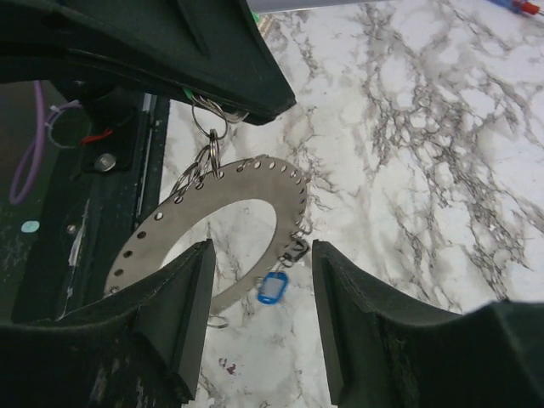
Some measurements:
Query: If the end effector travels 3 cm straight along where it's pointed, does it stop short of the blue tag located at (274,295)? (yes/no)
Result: Yes.
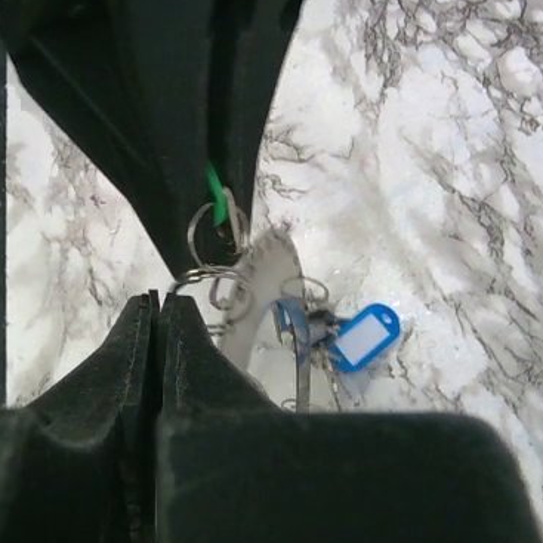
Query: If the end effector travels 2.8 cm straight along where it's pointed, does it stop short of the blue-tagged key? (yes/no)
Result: Yes.
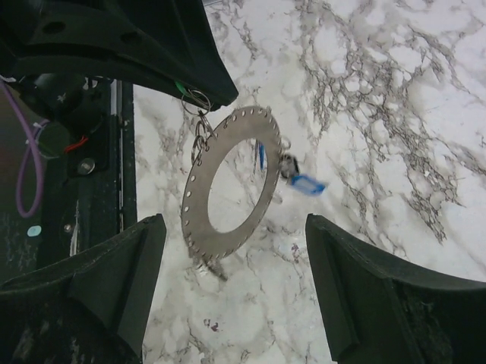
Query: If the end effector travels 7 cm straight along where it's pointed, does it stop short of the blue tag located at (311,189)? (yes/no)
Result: Yes.
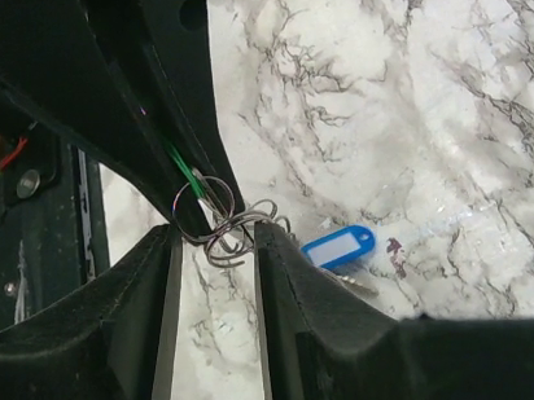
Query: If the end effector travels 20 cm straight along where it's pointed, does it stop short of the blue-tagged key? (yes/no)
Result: No.
